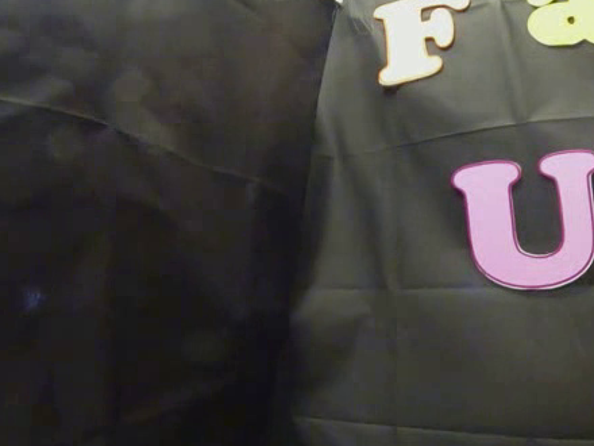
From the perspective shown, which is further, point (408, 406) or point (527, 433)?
point (408, 406)

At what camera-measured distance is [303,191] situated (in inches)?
39.54

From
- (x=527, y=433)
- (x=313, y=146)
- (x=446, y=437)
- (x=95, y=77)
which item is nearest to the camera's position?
(x=95, y=77)

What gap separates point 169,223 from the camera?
0.566 metres

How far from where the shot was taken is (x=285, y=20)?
35.65 inches

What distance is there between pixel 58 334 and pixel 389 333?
69.2cm

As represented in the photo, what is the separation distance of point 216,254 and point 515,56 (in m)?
0.790

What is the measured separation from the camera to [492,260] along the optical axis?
782mm

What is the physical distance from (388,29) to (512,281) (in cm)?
83.0

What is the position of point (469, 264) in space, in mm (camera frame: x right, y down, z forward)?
(347, 91, 812)

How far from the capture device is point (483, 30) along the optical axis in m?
0.868

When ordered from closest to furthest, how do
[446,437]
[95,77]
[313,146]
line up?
[95,77], [446,437], [313,146]

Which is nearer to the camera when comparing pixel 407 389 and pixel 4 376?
pixel 4 376

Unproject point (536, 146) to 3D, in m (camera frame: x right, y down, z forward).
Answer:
(0.472, -0.188, 0.753)

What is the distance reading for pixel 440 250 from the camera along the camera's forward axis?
2.821 ft

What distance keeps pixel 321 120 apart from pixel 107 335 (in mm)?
868

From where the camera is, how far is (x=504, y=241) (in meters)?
0.774

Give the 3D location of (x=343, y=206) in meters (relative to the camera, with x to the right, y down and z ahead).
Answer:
(0.113, -0.048, 1.043)

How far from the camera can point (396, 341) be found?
2.860ft

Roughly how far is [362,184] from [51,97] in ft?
2.525

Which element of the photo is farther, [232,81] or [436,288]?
[436,288]

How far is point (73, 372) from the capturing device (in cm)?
39.1

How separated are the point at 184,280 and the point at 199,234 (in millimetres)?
84
